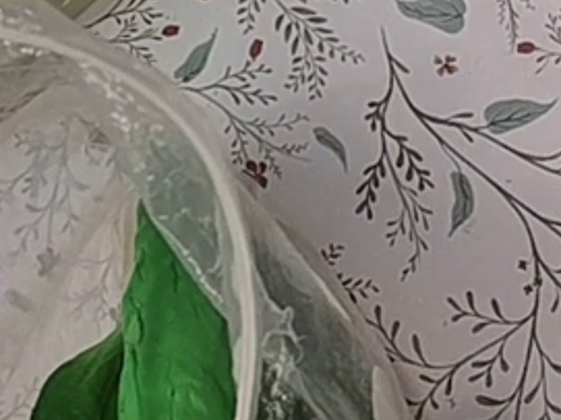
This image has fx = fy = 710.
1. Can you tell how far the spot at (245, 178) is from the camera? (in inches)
13 in.
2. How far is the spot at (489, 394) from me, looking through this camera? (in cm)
29 cm.
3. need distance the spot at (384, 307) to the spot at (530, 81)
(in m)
0.12 m.
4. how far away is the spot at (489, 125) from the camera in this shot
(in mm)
303 mm.
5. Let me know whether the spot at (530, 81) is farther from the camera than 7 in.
Yep.
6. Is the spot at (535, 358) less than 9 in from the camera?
Nope.
